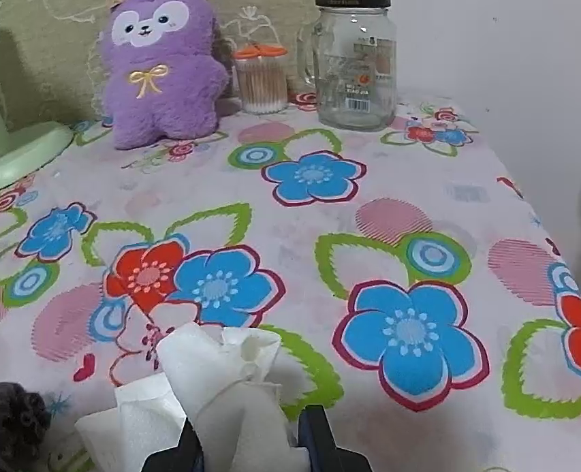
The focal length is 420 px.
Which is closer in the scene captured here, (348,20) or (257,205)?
(257,205)

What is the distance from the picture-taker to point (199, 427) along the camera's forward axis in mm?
96

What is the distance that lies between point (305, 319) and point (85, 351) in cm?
12.6

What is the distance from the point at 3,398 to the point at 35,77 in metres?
0.55

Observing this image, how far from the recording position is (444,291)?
23.4 cm

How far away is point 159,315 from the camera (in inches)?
9.09

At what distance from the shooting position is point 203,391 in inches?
4.36

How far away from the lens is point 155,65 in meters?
0.40

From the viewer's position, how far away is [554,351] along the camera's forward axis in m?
0.19

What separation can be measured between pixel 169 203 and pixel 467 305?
235mm

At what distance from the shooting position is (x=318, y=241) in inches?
10.85

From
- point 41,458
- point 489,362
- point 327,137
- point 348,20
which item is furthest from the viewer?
point 327,137

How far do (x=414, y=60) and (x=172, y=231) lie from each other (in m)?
0.40

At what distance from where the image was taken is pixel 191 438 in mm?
93

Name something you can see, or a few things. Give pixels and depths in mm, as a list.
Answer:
- counter (396, 228): 283 mm
- flowered table (429, 228): 282 mm
- crumpled white paper towel (241, 412): 98 mm

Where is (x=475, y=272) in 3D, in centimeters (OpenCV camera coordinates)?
(11.5, 1.9, 24.4)

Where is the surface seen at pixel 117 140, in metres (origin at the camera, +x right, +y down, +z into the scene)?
(-0.189, -0.113, 0.435)

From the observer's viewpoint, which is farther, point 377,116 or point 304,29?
point 304,29
